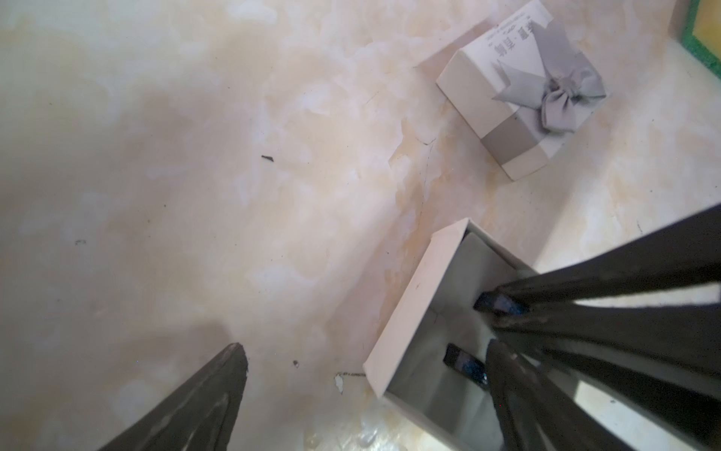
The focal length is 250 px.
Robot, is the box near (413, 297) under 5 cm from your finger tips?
Yep

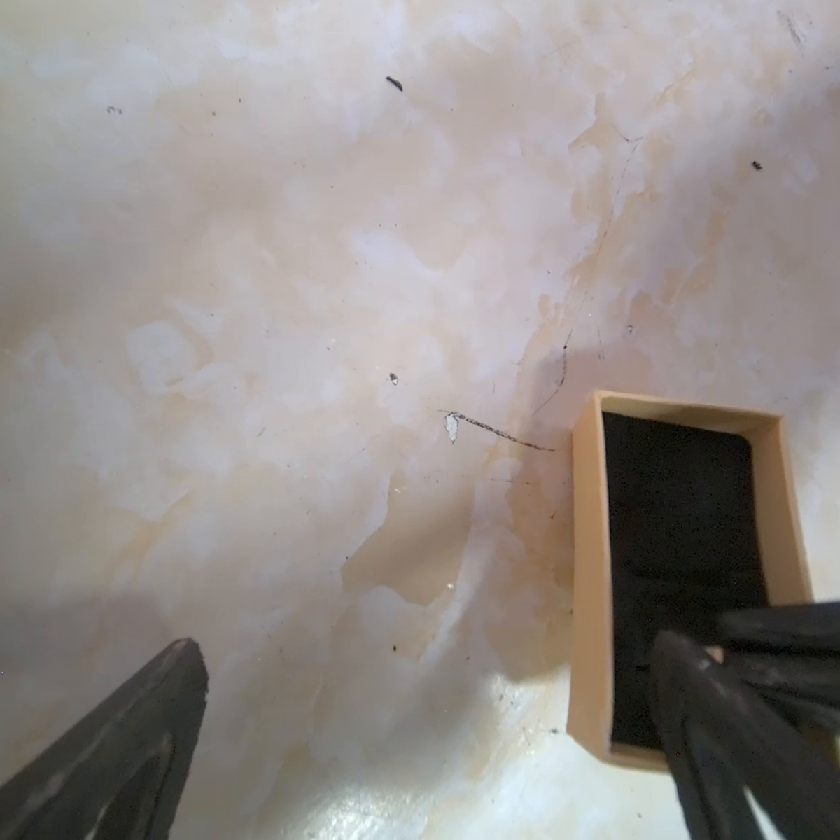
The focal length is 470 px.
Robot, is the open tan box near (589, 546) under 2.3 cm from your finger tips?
Nope

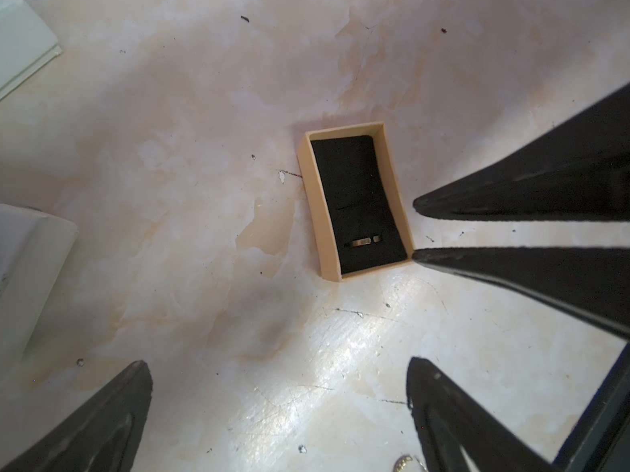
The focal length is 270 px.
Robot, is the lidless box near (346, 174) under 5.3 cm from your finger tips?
Nope

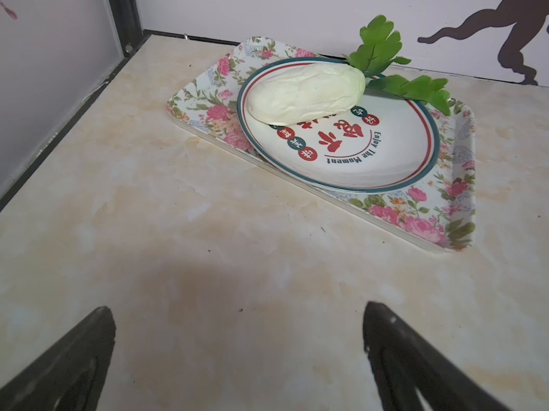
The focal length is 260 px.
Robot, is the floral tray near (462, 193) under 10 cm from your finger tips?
Nope

